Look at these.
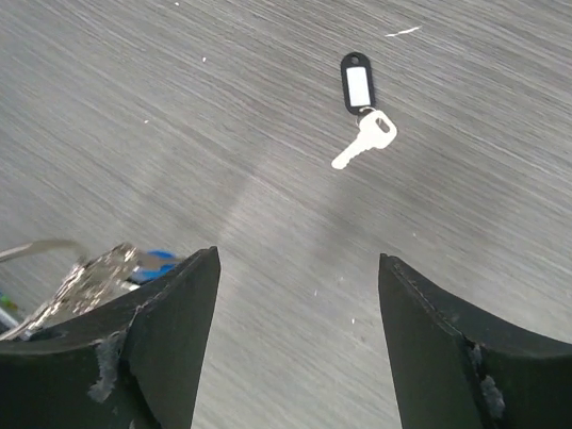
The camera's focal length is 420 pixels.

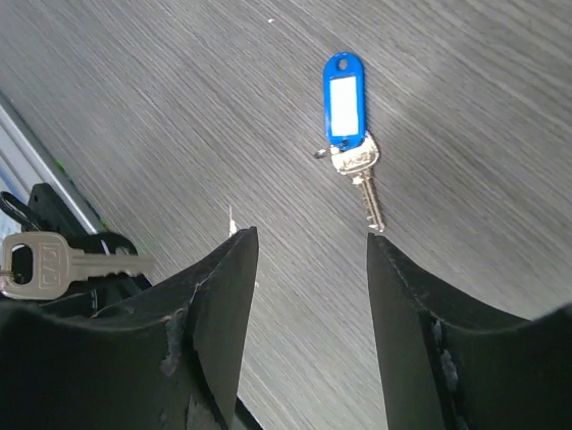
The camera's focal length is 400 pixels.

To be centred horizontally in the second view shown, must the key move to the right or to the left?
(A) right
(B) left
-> (A) right
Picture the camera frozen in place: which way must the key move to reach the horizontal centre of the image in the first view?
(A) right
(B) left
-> (B) left
